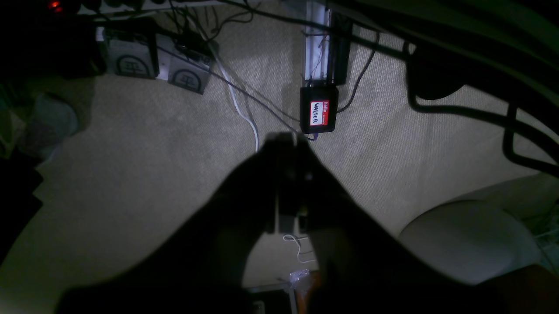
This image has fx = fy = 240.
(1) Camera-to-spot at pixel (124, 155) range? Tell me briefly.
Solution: 399 mm, roughly.
